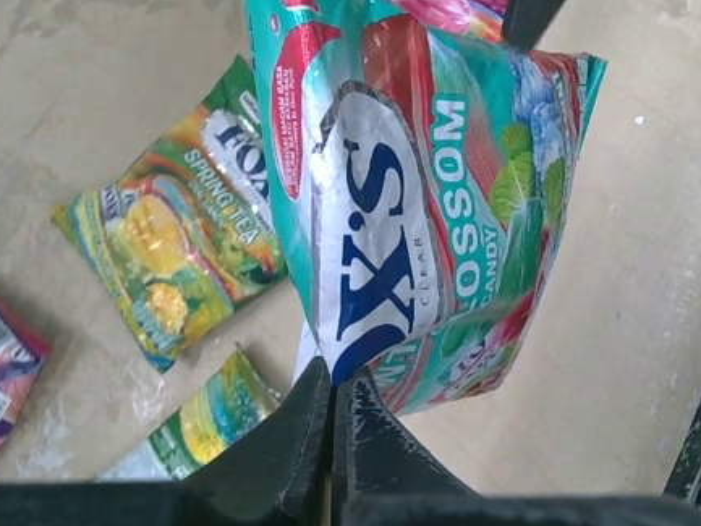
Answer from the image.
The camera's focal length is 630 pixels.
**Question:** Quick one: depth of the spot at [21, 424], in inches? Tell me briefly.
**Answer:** The distance from the camera to the spot at [21, 424] is 16.4 in.

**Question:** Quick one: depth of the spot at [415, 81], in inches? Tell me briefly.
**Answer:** The distance from the camera to the spot at [415, 81] is 5.3 in.

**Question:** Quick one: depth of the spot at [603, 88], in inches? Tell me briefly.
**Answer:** The distance from the camera to the spot at [603, 88] is 15.5 in.

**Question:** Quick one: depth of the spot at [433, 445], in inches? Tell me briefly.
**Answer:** The distance from the camera to the spot at [433, 445] is 15.0 in.

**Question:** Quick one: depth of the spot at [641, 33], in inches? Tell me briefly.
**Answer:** The distance from the camera to the spot at [641, 33] is 15.5 in.

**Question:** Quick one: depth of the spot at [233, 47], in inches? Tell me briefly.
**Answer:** The distance from the camera to the spot at [233, 47] is 16.9 in.

